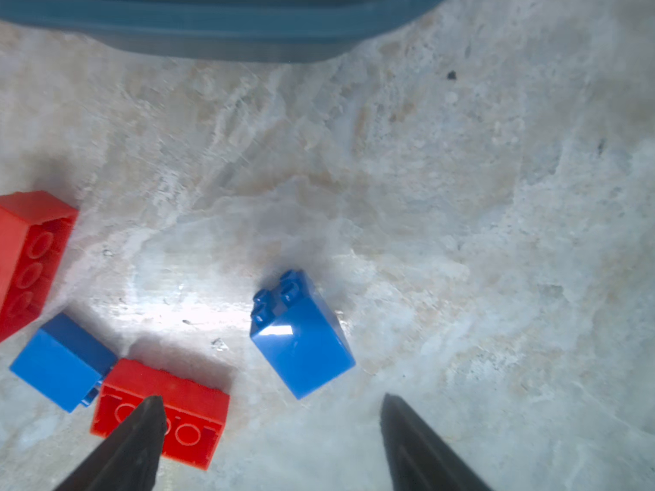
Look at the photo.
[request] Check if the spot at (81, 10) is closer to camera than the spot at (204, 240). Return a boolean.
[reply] true
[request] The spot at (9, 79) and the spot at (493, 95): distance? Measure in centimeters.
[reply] 22 cm
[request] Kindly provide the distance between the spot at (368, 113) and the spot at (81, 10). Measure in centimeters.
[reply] 11 cm
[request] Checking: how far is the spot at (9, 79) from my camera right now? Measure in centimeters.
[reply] 11 cm
